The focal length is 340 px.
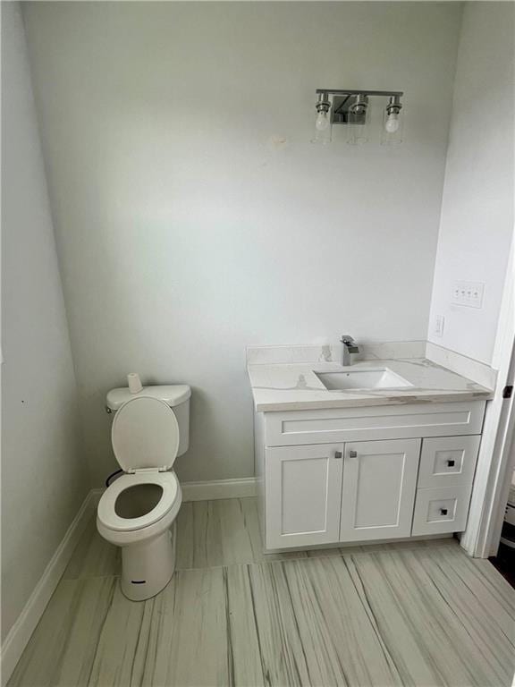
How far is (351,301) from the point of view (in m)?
1.99

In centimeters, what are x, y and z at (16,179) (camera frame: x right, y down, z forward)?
(-102, -70, 145)

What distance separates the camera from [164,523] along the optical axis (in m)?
1.46

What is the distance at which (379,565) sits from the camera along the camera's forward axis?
1.68 meters

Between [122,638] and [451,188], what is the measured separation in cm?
259

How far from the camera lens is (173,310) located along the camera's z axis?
1.89 m

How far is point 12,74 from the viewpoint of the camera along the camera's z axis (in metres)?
1.44

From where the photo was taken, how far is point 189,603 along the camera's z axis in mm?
1512

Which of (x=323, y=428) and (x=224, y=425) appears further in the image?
(x=224, y=425)

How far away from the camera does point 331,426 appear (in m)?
1.55

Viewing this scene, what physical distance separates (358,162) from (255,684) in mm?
2323

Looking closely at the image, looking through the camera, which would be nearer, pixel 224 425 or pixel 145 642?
pixel 145 642

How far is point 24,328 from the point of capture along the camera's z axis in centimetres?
147

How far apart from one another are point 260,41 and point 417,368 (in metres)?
1.83

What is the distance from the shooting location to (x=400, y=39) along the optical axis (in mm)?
1690

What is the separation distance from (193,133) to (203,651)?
228cm

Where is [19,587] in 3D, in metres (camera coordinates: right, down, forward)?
(-0.94, 0.96, 1.35)

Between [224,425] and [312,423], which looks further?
[224,425]

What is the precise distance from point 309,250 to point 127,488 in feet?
5.12

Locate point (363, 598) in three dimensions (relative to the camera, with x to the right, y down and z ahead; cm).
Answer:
(47, 114, 152)

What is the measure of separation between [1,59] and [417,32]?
6.20 feet
